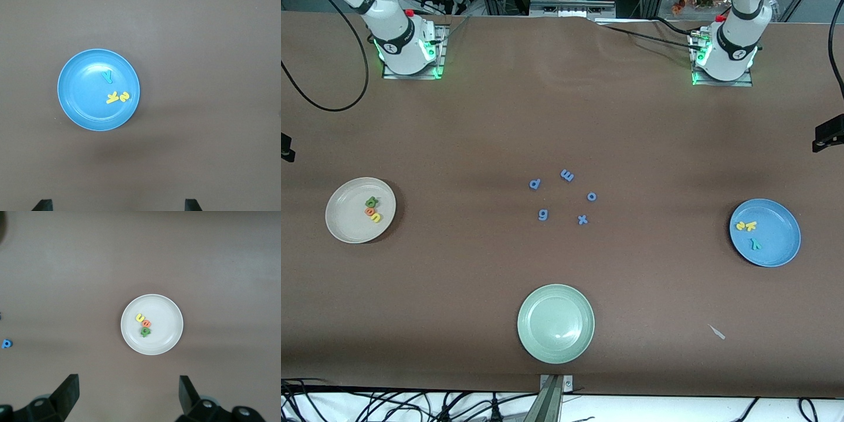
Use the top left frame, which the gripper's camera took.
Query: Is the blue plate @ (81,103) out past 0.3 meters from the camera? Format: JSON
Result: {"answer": true}
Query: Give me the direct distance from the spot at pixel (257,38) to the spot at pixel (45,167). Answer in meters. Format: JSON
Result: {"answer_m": 0.636}
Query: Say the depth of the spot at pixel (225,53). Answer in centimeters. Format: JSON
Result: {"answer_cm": 56.3}
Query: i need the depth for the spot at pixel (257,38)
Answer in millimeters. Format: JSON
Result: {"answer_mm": 561}
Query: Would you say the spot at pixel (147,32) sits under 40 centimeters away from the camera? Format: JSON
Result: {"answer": false}
